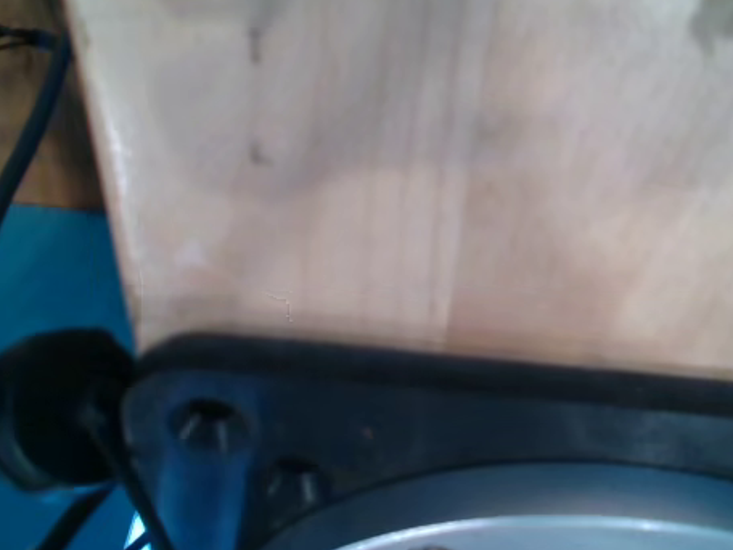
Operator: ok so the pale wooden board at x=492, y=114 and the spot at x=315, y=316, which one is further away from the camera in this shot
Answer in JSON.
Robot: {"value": "spot at x=315, y=316"}
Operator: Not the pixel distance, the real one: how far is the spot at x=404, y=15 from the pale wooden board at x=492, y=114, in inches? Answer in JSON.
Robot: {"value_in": 0.6}
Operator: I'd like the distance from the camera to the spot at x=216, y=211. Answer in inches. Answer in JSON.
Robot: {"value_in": 4.6}
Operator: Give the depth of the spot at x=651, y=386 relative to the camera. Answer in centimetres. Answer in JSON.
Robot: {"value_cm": 13.3}
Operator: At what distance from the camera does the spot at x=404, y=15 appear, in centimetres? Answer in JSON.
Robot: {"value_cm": 9.7}
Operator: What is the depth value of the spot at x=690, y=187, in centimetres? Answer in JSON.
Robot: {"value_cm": 10.9}
